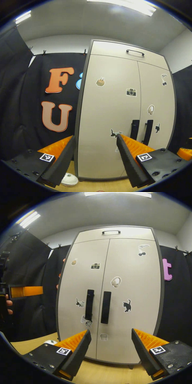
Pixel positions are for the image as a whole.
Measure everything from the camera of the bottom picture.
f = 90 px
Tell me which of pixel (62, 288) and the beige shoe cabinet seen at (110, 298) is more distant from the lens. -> pixel (62, 288)
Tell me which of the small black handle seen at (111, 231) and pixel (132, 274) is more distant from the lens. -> small black handle seen at (111, 231)
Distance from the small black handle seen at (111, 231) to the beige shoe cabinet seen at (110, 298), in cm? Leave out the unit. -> 45
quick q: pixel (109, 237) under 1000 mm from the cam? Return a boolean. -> True
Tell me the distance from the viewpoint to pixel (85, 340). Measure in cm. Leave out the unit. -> 11
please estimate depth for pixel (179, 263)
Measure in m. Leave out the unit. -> 0.57
